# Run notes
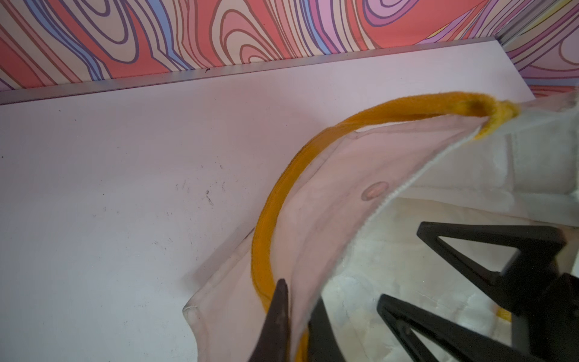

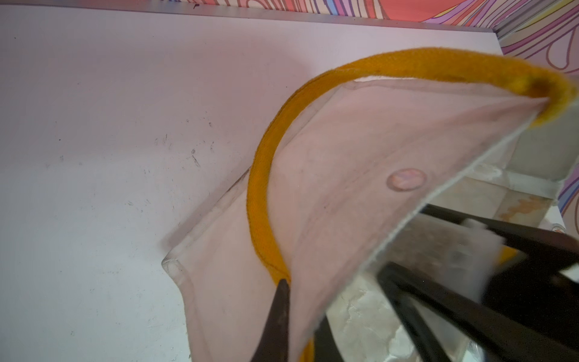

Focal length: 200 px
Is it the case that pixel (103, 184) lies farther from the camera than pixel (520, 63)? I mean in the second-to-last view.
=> No
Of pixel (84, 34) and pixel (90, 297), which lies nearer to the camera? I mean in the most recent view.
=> pixel (90, 297)
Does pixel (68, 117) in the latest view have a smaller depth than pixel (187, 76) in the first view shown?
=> Yes
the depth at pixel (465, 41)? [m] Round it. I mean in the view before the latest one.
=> 0.55
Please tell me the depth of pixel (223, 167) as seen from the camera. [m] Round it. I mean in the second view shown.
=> 0.28
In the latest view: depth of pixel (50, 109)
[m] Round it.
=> 0.24
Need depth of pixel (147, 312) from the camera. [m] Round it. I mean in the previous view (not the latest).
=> 0.26
